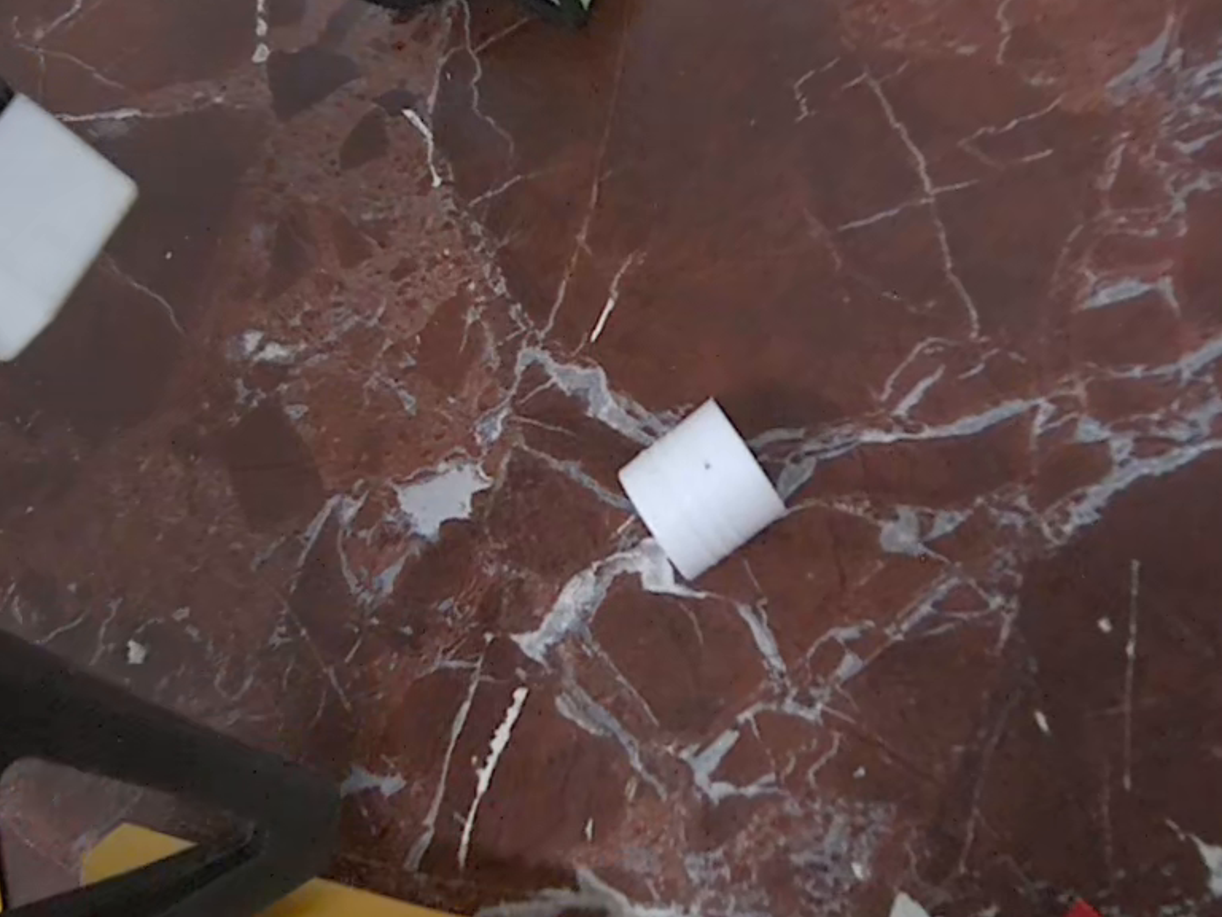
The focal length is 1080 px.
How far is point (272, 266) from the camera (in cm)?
27.5
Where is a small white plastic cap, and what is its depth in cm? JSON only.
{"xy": [707, 500], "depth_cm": 19.0}
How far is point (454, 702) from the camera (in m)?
0.214
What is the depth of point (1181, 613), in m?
0.179
